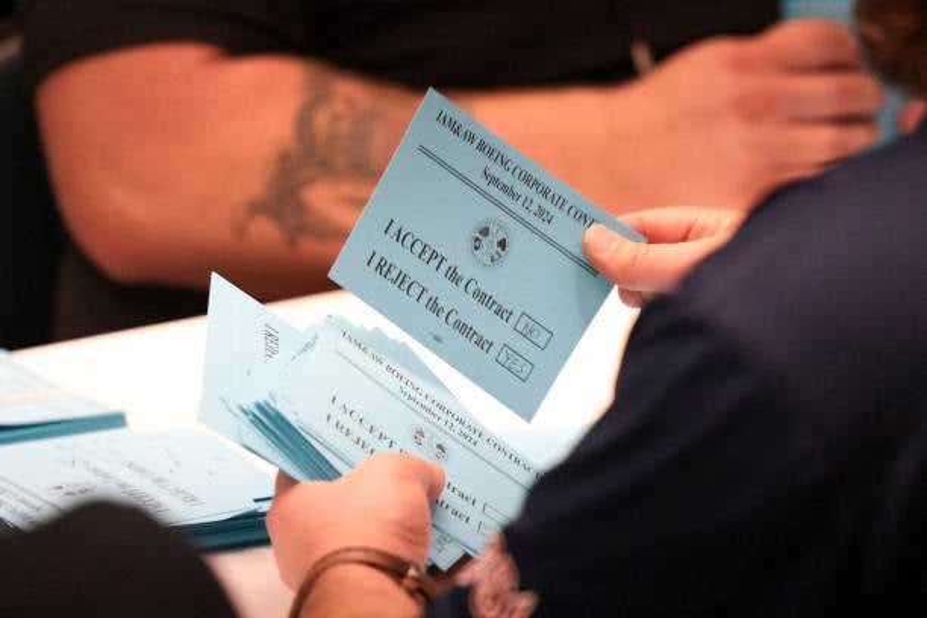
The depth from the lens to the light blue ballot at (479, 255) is 94.0 centimetres.
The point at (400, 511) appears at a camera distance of 91.6 centimetres.
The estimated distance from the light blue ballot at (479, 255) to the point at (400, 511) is 14.0 centimetres.
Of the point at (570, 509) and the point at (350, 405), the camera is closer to the point at (570, 509).
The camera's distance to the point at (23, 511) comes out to 96.4 centimetres.
